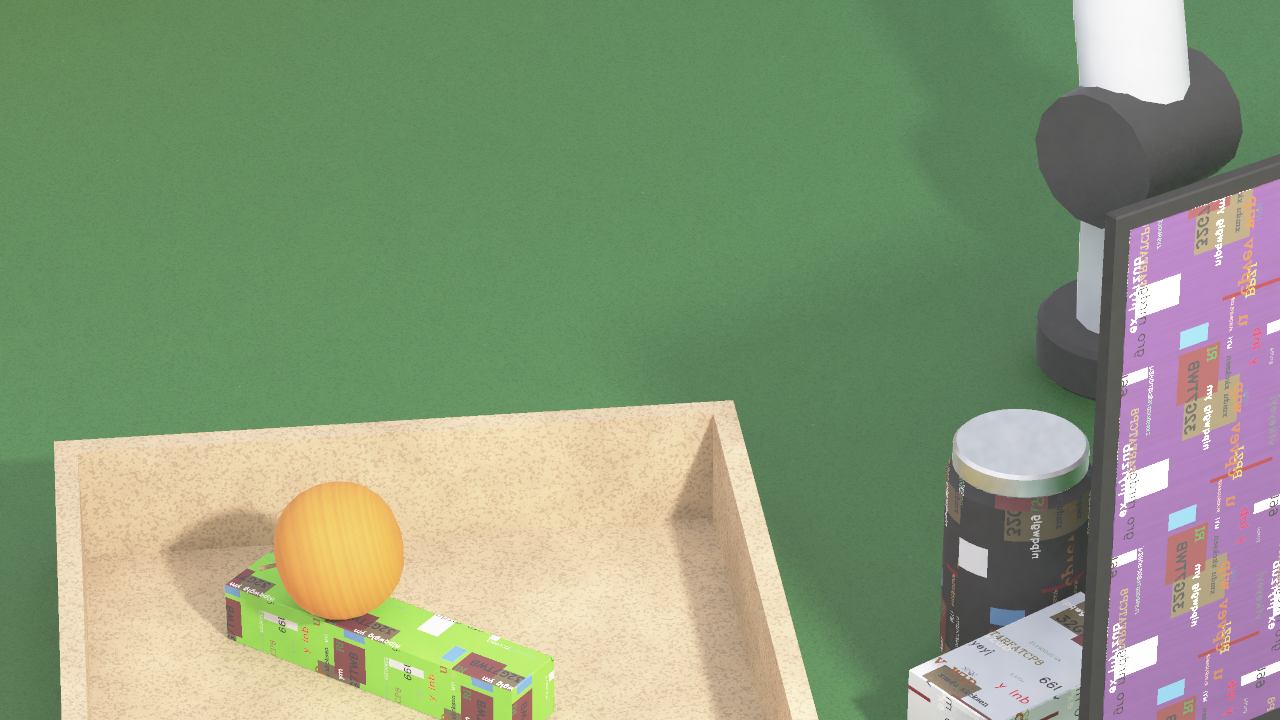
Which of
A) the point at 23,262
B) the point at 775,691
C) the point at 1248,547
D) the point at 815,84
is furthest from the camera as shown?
the point at 815,84

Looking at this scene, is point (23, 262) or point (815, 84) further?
point (815, 84)

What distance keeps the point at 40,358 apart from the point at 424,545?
0.338 meters

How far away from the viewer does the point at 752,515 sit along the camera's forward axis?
2.771m

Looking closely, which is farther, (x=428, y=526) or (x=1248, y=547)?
(x=428, y=526)

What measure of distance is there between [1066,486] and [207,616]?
0.506m

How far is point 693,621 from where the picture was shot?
2.808m

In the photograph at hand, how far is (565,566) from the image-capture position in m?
2.859

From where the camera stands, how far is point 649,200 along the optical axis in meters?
3.260

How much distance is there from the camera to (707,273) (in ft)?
10.408

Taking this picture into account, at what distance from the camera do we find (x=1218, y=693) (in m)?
2.508

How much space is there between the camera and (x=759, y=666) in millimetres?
2722

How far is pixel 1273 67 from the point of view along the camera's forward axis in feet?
11.258

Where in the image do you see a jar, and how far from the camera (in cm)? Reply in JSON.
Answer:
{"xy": [1012, 521], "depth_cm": 268.9}

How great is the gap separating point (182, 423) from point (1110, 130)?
23.52 inches

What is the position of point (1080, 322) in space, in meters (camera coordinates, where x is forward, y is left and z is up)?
(3.045, -0.275, 0.023)

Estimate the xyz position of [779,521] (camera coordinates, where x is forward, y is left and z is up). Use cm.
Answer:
(290.8, -8.3, -9.6)
